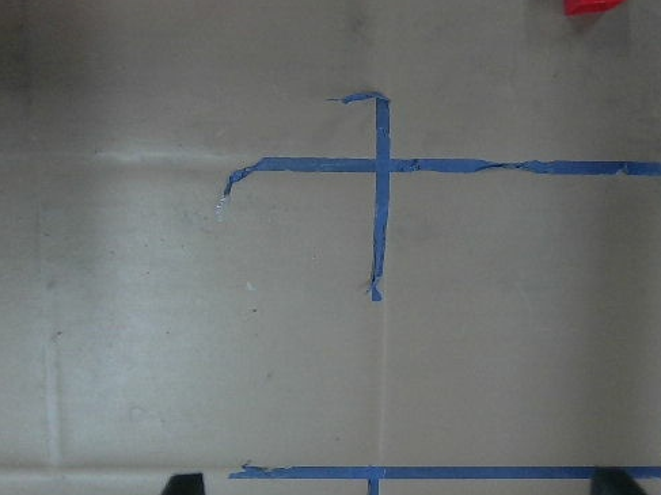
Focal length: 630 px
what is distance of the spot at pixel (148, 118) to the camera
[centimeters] 45.8
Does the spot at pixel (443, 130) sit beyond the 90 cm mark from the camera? nope
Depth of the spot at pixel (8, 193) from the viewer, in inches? 18.3
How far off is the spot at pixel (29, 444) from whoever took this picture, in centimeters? 49.1
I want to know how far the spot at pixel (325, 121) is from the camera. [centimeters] 45.8
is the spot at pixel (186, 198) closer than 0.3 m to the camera nope
